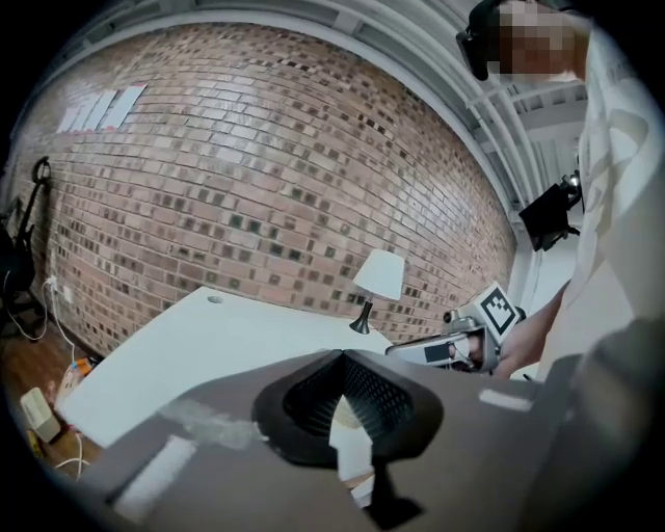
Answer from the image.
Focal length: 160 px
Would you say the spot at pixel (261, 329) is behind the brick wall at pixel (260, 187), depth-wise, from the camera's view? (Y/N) N
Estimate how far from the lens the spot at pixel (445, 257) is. approximately 96.2 cm
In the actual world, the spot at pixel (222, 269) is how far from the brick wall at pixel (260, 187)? approximately 35.8 cm
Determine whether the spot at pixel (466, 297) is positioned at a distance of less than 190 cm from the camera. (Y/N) Y
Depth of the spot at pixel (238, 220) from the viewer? approximately 54.0 cm
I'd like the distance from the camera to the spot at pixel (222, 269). approximately 54.6 cm
